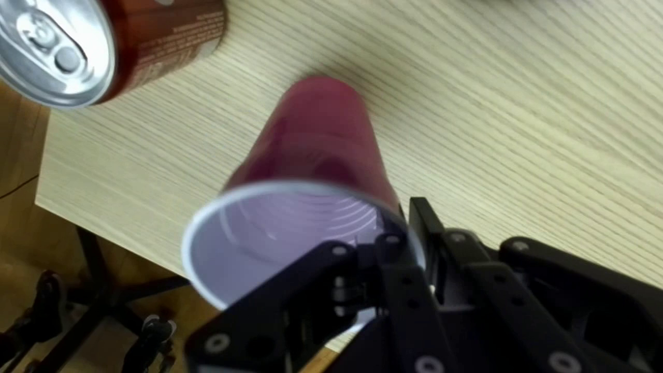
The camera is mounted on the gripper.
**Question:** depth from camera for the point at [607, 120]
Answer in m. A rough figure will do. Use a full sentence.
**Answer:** The point at [607, 120] lies at roughly 0.22 meters from the camera.

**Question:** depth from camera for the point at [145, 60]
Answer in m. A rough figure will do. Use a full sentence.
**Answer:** The point at [145, 60] lies at roughly 0.15 meters from the camera.

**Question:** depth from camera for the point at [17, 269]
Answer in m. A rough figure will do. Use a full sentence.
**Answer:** The point at [17, 269] lies at roughly 1.44 meters from the camera.

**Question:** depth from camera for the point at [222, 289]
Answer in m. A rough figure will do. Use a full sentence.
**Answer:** The point at [222, 289] lies at roughly 0.16 meters from the camera.

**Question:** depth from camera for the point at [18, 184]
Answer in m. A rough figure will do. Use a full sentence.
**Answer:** The point at [18, 184] lies at roughly 1.26 meters from the camera.

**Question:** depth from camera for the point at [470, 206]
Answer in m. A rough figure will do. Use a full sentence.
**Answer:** The point at [470, 206] lies at roughly 0.26 meters from the camera.

